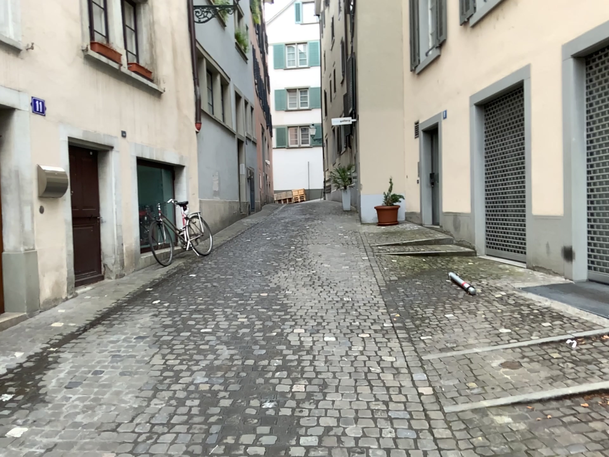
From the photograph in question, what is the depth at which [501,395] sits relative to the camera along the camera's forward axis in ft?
9.95

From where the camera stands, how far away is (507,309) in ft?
15.2

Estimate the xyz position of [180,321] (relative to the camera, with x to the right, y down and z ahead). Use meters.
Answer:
(-1.11, 0.87, 4.72)

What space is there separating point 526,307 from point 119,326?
373cm

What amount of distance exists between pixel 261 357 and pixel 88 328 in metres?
1.80

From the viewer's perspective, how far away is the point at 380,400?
3.08 meters

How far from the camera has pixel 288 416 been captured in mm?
2902

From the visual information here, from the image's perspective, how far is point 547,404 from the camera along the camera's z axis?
290cm

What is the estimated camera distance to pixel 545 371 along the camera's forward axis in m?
3.29

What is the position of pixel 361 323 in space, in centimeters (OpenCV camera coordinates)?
(56, 85, 453)

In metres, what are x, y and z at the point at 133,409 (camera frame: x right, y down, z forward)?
(-0.99, 1.07, 2.99)

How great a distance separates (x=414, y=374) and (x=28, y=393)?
2514 millimetres

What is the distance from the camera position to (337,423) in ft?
9.23

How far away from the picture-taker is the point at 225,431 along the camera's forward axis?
2.76 meters

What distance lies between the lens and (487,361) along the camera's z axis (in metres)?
3.50
